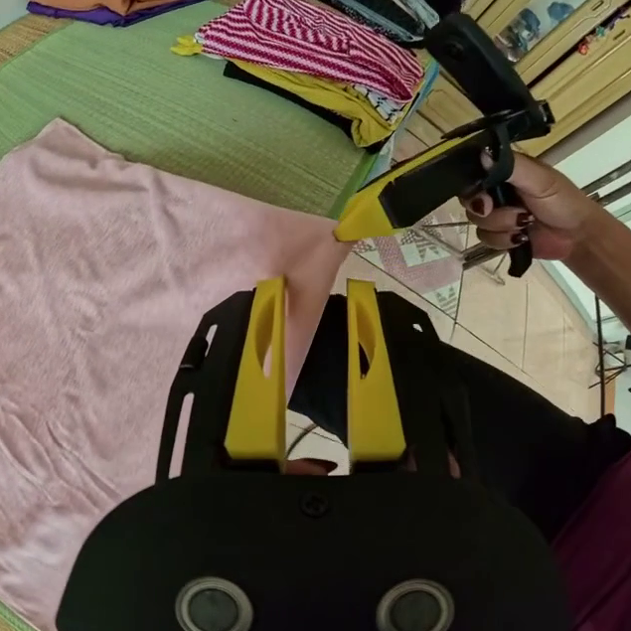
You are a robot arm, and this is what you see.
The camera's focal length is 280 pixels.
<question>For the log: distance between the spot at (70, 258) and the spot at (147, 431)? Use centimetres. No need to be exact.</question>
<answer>~22 cm</answer>
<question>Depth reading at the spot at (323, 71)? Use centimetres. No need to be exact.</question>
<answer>~36 cm</answer>
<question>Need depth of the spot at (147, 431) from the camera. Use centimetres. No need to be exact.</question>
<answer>~25 cm</answer>
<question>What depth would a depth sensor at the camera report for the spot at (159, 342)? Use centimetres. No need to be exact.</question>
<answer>~28 cm</answer>
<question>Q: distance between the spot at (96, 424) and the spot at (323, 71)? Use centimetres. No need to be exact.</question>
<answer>~61 cm</answer>
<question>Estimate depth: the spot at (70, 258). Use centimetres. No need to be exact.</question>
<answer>~25 cm</answer>
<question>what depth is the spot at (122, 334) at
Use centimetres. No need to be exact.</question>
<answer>~27 cm</answer>
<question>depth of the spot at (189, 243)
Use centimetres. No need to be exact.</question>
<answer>~30 cm</answer>
